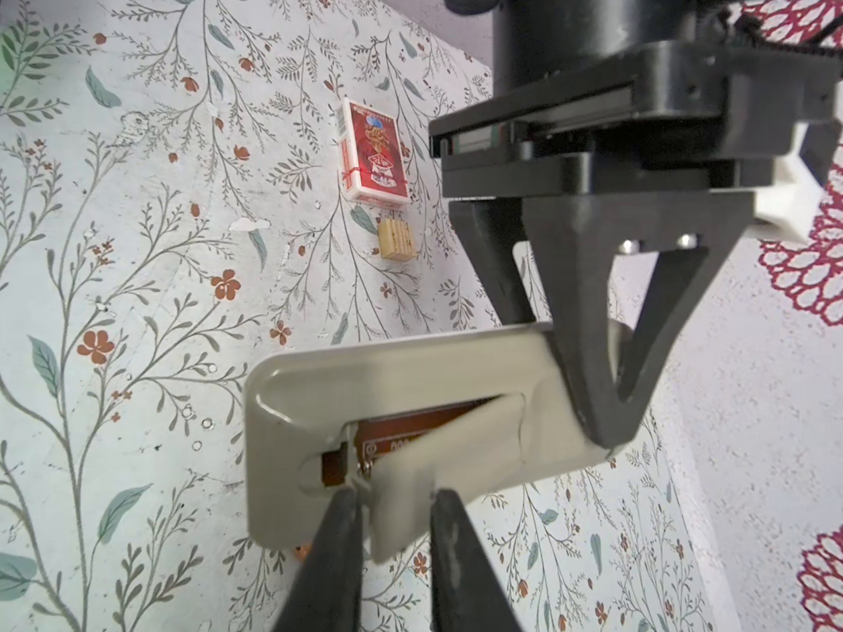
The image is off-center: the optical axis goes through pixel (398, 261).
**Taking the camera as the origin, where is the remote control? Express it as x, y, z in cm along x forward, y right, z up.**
(11.3, -0.3, -3.5)

